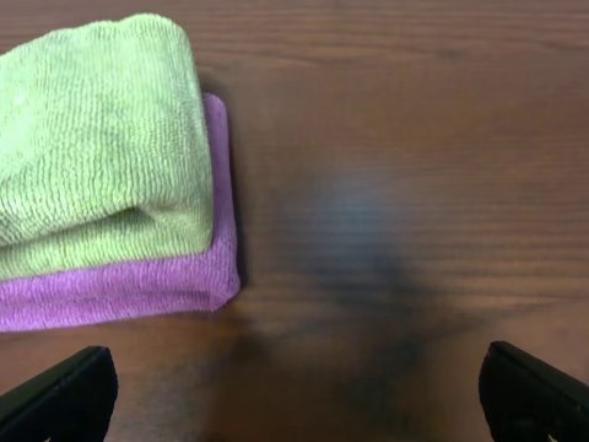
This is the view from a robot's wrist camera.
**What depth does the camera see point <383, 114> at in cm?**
About 25.5 cm.

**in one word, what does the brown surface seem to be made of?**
wood

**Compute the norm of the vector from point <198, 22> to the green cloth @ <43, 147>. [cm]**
About 21.5 cm.

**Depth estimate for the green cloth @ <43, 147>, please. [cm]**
About 13.9 cm.

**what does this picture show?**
a folded light green cloth sitting on top of a purple one on a dark brown wooden surface, with two black gripper tips at the bottom corners.

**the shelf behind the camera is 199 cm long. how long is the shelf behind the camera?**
199 cm

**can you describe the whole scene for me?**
a light green cloth is folded on top of a purple cloth at the left of a dark brown wood-grain surface. the rest of the surface is empty, with a soft bluish reflection near the middle. two black gripper tips poke in at the bottom left and bottom right corners.

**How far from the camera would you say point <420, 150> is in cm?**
About 23.9 cm.

